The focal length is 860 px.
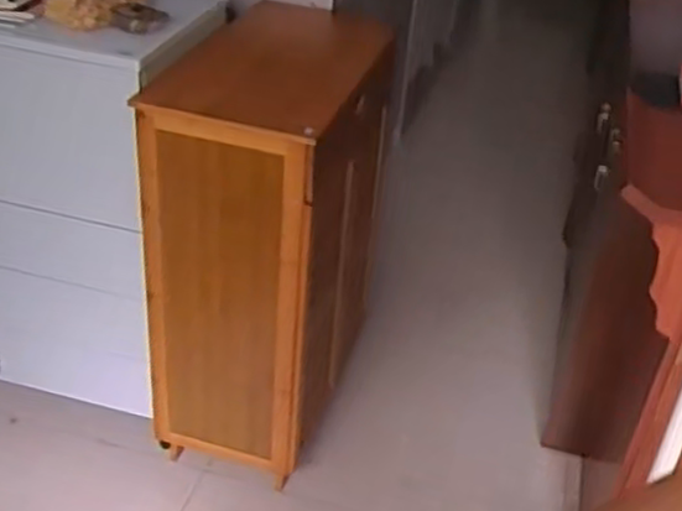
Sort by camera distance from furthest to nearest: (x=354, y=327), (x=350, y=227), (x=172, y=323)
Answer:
1. (x=354, y=327)
2. (x=350, y=227)
3. (x=172, y=323)

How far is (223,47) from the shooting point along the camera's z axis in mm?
1651

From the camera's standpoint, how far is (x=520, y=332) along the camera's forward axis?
2.39 m

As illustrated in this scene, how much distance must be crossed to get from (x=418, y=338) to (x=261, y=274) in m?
0.69

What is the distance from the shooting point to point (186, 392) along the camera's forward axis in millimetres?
1783

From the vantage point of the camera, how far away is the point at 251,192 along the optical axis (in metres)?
1.55

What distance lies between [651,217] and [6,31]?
1120 millimetres

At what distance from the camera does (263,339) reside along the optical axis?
1744 mm

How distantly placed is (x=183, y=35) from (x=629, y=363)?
42.92 inches

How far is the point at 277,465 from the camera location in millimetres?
1832

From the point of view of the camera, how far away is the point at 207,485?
184.1 cm

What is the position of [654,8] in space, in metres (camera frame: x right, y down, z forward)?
(0.834, -0.660, 2.279)

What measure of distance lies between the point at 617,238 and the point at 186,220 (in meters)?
0.83

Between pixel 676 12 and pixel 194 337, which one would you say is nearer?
pixel 194 337

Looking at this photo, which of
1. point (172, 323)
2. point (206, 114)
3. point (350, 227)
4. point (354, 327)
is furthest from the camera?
point (354, 327)

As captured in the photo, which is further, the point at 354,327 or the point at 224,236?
the point at 354,327

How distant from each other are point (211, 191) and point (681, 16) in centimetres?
146.5

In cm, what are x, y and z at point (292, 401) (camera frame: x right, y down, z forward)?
(-9.6, 28.9, 170.1)

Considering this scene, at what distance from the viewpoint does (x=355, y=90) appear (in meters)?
1.65

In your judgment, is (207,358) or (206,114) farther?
(207,358)

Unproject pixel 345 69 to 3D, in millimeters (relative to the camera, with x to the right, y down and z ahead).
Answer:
(9, -355, 1642)

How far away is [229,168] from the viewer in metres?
1.50

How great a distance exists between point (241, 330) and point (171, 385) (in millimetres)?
197
